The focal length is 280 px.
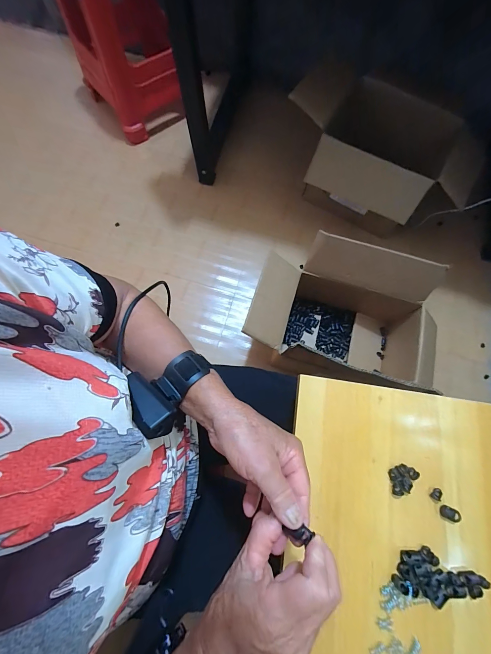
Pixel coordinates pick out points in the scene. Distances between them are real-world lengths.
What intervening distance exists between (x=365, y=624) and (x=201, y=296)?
82.6 centimetres

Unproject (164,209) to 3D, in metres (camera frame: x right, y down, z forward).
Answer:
(-0.304, -0.442, 1.039)

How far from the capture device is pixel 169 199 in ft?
3.432

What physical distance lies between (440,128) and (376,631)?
127.7cm

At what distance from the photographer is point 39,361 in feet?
0.579

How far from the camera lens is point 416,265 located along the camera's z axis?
69.8 cm

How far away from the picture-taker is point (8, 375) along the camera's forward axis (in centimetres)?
16.3

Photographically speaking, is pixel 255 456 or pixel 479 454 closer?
pixel 255 456

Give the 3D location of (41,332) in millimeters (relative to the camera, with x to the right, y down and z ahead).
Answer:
(-145, 4, 197)

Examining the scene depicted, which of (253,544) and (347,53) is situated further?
(347,53)

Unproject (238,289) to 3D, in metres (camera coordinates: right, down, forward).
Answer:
(-0.023, -0.129, 0.954)

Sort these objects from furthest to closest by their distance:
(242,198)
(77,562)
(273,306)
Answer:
1. (242,198)
2. (273,306)
3. (77,562)

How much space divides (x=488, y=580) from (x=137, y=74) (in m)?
1.498

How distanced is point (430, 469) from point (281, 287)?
0.503 metres

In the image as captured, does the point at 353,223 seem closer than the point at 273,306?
No

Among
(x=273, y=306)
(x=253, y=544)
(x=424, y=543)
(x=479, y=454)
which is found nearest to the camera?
(x=253, y=544)

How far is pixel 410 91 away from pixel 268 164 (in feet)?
1.563

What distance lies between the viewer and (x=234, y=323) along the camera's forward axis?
3.026 ft

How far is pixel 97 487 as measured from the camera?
0.197m

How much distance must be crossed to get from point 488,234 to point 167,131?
1.349 m

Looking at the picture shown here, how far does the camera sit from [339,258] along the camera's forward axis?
0.723m

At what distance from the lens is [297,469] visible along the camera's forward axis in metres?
0.256

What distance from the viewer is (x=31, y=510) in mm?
164
